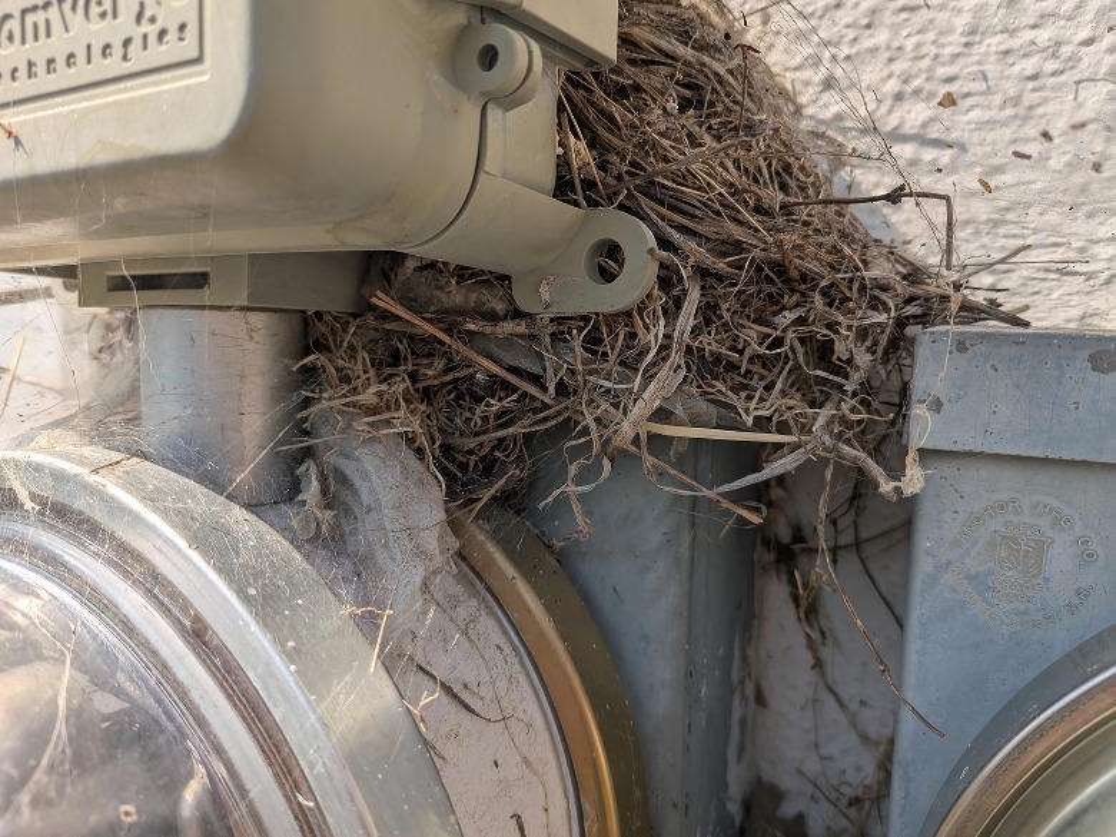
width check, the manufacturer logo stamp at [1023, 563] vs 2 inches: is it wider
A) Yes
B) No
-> B)
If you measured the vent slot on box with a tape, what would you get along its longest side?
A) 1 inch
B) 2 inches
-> A)
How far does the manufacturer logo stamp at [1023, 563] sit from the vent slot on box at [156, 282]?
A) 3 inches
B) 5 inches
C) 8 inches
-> C)
